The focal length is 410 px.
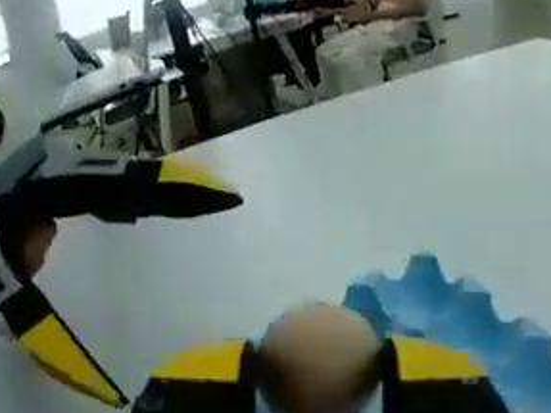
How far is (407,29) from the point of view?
6.356 feet

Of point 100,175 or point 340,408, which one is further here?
point 100,175

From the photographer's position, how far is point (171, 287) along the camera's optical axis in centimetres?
32.4

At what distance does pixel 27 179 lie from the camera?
8.06 inches

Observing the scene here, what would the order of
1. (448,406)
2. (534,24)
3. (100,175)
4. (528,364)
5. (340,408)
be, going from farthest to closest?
(534,24) > (100,175) > (528,364) > (340,408) > (448,406)

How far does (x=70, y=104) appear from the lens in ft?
1.87

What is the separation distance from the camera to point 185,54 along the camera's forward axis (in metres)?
0.71

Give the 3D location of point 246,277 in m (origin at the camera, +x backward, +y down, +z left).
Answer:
(-0.317, 0.057, 0.023)

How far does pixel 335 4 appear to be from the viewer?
86.58 inches

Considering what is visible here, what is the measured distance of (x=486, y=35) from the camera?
100.57 inches

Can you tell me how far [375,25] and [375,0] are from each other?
0.542 feet

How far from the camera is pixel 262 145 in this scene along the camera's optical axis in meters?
0.55

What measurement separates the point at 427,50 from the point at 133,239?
2.14 metres

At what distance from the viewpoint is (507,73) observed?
0.62 m

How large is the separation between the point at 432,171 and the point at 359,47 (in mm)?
1688

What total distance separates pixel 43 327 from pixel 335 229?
0.841ft

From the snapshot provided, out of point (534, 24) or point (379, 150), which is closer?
point (379, 150)

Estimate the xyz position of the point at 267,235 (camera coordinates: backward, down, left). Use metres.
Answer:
(-0.362, 0.026, 0.007)

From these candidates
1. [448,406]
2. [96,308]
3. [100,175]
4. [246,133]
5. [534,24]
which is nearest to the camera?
[448,406]

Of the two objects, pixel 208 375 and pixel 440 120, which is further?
pixel 440 120

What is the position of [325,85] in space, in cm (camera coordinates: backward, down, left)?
(-207.5, -64.5, -26.3)

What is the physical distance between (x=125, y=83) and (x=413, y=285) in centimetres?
50.7

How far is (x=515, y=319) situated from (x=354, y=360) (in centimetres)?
13.6
